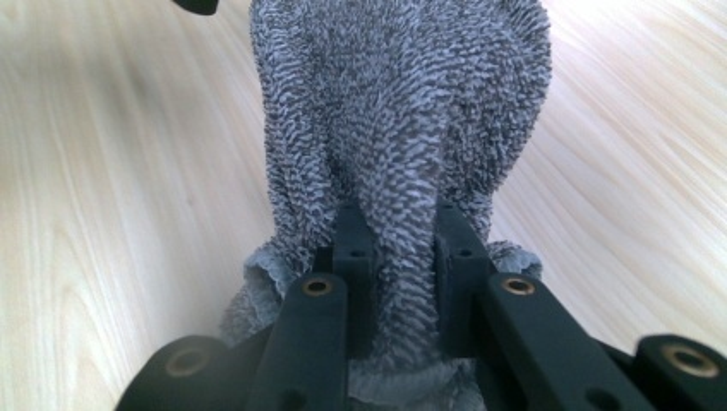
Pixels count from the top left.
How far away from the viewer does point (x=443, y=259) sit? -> The depth is 75 millimeters.
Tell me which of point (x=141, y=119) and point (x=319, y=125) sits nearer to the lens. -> Closer: point (x=319, y=125)
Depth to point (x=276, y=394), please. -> Somewhere near 47 millimeters.
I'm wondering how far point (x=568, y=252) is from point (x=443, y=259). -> Close to 158 millimeters.
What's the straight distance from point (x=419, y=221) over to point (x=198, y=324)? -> Straight line: 166 millimeters.
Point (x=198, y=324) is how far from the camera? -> Maybe 198 millimeters.
